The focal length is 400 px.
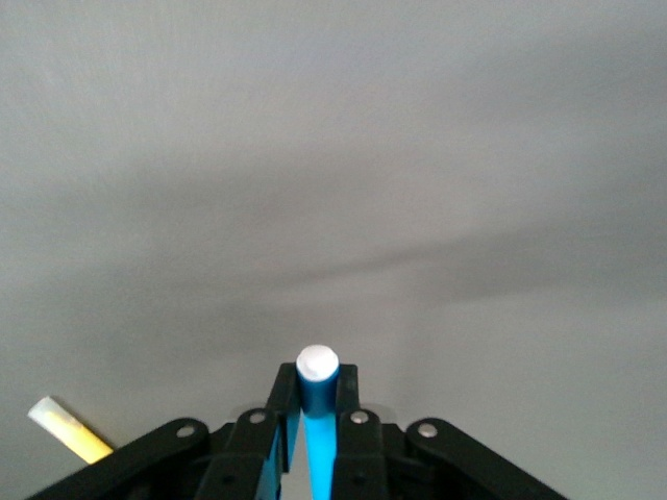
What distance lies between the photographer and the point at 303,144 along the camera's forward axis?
20.5 cm

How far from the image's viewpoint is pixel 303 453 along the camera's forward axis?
31.6cm

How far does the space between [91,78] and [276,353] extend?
18.7 centimetres

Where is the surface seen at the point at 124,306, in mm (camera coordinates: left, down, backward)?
(135, 35, -255)

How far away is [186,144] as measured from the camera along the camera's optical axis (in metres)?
0.207

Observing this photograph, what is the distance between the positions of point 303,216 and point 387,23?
0.102m

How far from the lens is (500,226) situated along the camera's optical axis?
222 mm

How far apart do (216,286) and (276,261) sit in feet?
0.139

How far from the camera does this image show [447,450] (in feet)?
0.334

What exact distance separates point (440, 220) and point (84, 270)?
21.3 cm

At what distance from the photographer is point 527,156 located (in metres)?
0.204

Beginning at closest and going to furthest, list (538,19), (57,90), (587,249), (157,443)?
(157,443) → (538,19) → (57,90) → (587,249)

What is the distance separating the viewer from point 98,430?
310 mm

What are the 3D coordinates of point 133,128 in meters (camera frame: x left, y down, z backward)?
(0.103, -0.063, -0.204)

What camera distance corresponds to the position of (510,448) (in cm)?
30.4

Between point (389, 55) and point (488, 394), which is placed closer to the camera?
point (389, 55)

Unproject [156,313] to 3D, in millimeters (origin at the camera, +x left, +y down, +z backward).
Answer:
(115, 39, -257)

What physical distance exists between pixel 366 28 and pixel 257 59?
52 mm

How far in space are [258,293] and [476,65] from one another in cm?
17.0

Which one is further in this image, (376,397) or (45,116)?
(376,397)

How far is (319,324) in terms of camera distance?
10.09 inches

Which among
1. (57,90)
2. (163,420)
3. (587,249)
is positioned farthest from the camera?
(163,420)

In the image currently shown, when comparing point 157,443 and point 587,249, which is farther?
point 587,249
